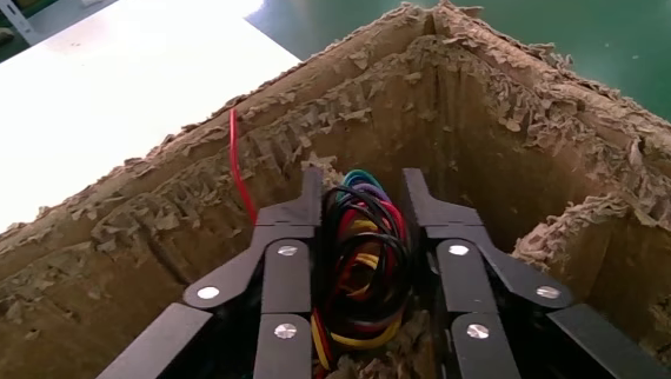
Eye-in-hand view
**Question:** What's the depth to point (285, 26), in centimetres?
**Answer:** 187.0 centimetres.

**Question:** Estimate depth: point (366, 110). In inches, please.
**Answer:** 8.6 inches.

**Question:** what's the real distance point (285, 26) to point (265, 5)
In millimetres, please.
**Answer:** 191 millimetres.

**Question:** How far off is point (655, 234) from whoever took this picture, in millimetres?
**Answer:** 159 millimetres.

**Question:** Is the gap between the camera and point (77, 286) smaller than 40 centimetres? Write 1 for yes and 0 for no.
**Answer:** 1

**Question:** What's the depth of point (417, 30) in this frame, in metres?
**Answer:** 0.218 metres.

